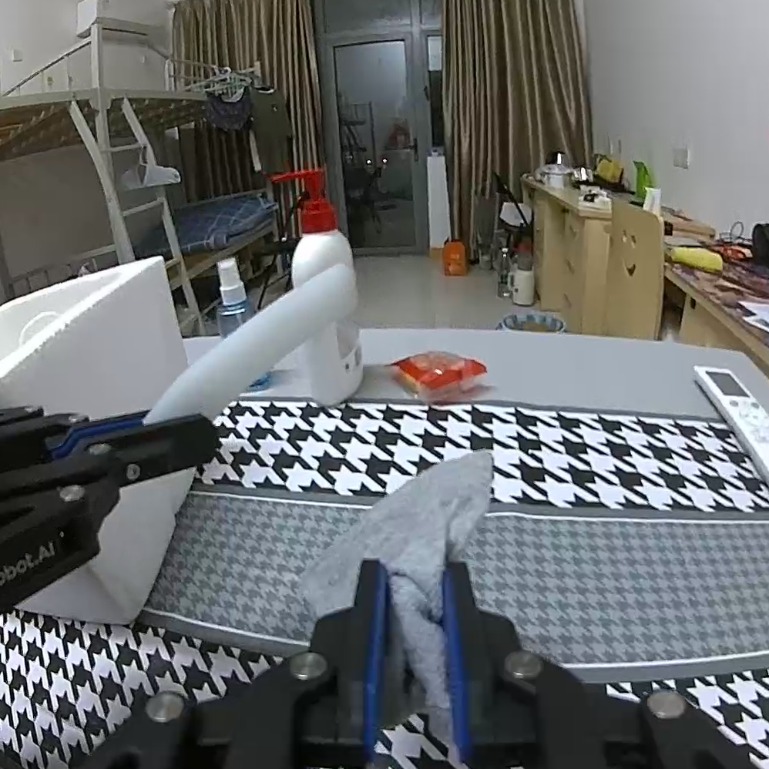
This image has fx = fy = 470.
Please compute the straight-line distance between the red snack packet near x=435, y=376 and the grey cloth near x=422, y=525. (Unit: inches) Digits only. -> 10.9
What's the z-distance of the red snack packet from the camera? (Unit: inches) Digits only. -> 15.5
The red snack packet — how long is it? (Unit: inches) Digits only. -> 3.0
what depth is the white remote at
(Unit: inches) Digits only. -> 12.1
